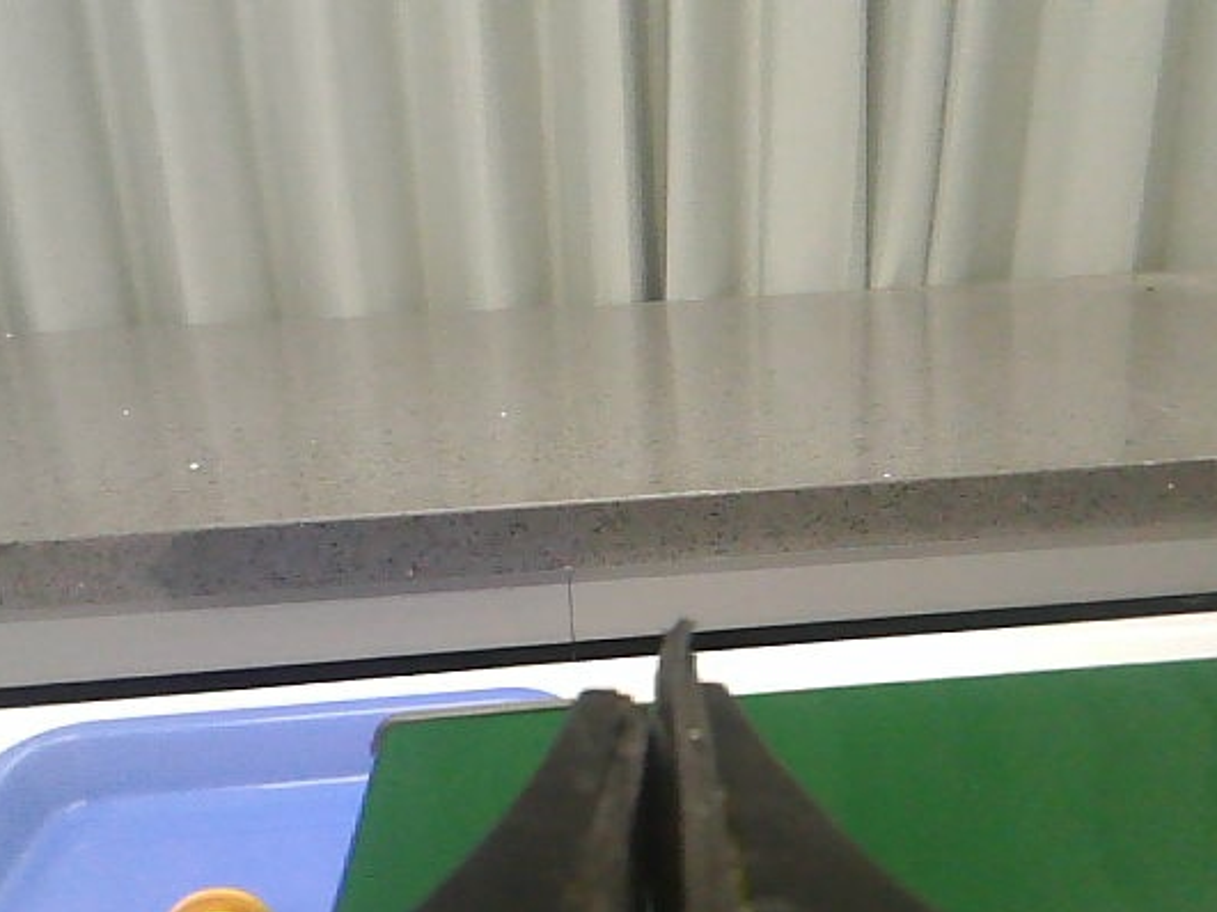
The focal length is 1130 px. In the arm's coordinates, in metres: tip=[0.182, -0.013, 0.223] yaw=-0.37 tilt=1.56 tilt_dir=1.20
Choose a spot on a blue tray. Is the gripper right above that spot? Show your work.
Blue tray: pixel (53, 871)
Where the gripper would land: below the image
Gap right in the image: about -0.250 m
Gap up in the image: about 0.291 m
Image right, in the arm's axes = (cos(yaw), sin(yaw)) = (cos(-0.37), sin(-0.37)) = (0.932, -0.362)
Image up, in the arm's axes = (-sin(yaw), cos(yaw)) = (0.362, 0.932)
Move = gap right * image right + gap up * image up = -0.250 * (0.932, -0.362) + 0.291 * (0.362, 0.932) = (-0.128, 0.362) m
New position = tip + move = (0.182, -0.013) + (-0.128, 0.362) = (0.054, 0.349) m
Length of the move = sqrt((-0.128)^2 + 0.362^2) = 0.384 m
Lined up (within 0.02 m)? 0.384 >= 0.02, so no
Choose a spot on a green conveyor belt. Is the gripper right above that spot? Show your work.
Green conveyor belt: pixel (1016, 782)
Where the gripper would land: below the image
Gap right in the image: about 0.122 m
Gap up in the image: about 0.228 m
Image right, in the arm's axes = (cos(yaw), sin(yaw)) = (cos(-0.37), sin(-0.37)) = (0.932, -0.362)
Image up, in the arm's axes = (-sin(yaw), cos(yaw)) = (0.362, 0.932)
Move = gap right * image right + gap up * image up = 0.122 * (0.932, -0.362) + 0.228 * (0.362, 0.932) = (0.196, 0.168) m
New position = tip + move = (0.182, -0.013) + (0.196, 0.168) = (0.378, 0.155) m
Length of the move = sqrt(0.196^2 + 0.168^2) = 0.258 m
Lined up (within 0.02 m)? 0.258 >= 0.02, so no
